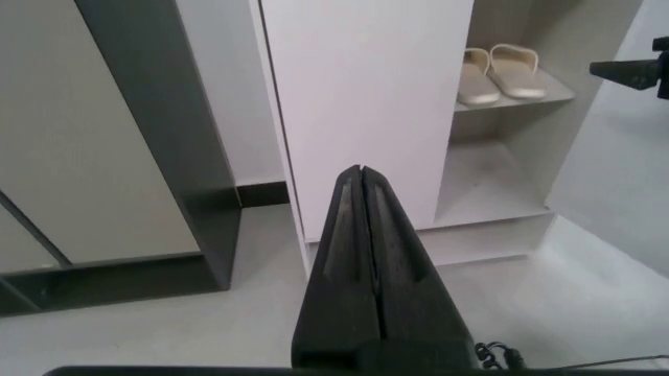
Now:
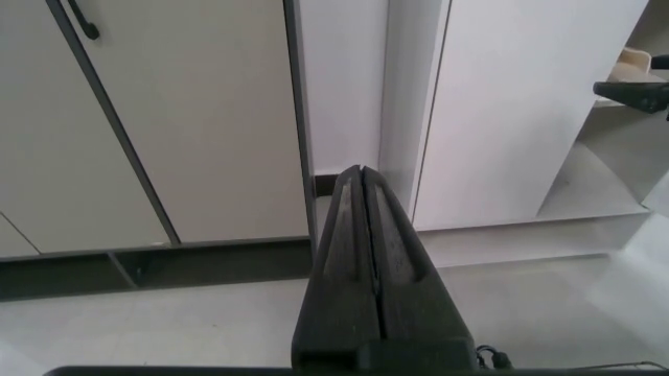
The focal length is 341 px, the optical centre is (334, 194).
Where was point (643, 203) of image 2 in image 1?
[545, 203]
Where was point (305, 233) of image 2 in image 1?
[196, 249]
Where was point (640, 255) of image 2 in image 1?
[554, 255]
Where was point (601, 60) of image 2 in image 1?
[446, 63]
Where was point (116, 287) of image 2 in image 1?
[21, 310]
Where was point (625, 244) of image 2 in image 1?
[539, 245]
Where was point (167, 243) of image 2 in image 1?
[57, 265]
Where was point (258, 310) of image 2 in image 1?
[161, 327]
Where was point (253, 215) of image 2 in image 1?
[135, 234]
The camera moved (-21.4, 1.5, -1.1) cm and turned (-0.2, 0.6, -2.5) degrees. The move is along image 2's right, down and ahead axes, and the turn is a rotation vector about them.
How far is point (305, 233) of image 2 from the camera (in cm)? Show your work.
Same point in image 1: (196, 249)
Lens distortion: small
With the camera's turn undone = (196, 249) rotated by (0.2, -0.6, 2.5) degrees = (190, 242)
Disparity in x = 190 − 305 = -115 px
Pixels from centre = 190 − 334 = -144 px
Depth = (focal length × move right − pixels from centre × move ahead) ÷ disparity = (341 × (-21.4) − (-144) × (-1.1)) ÷ (-115) = (-7297.4 − 158.4) ÷ (-115) = -7455.8 ÷ (-115) = 64.8 cm
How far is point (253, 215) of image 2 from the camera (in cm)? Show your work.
Same point in image 1: (135, 234)
Lens distortion: small
With the camera's turn undone = (135, 234) rotated by (0.2, -0.6, 2.5) degrees = (129, 224)
Disparity in x = 129 − 253 = -124 px
Pixels from centre = 129 − 334 = -205 px
Depth = (focal length × move right − pixels from centre × move ahead) ÷ disparity = (341 × (-21.4) − (-205) × (-1.1)) ÷ (-124) = (-7297.4 − 225.5) ÷ (-124) = -7522.9 ÷ (-124) = 60.7 cm
